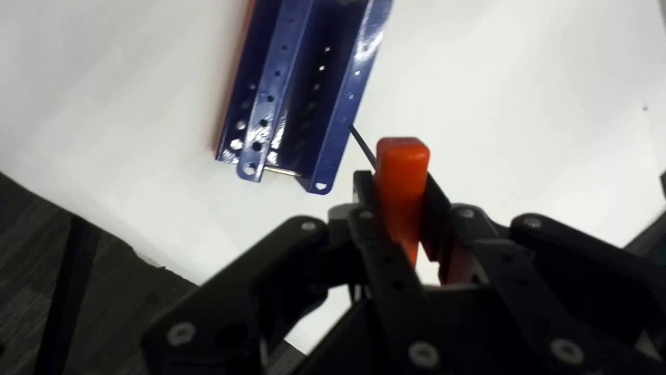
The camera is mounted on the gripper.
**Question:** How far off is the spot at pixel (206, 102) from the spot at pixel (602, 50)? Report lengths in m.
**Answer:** 0.47 m

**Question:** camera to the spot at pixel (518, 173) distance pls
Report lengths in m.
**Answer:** 0.48 m

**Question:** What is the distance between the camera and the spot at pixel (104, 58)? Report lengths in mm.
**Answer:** 298 mm

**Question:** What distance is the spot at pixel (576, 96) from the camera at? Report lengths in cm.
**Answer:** 47 cm

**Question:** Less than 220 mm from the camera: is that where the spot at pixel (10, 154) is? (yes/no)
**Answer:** no

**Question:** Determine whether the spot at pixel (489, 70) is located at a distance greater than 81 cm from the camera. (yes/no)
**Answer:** no

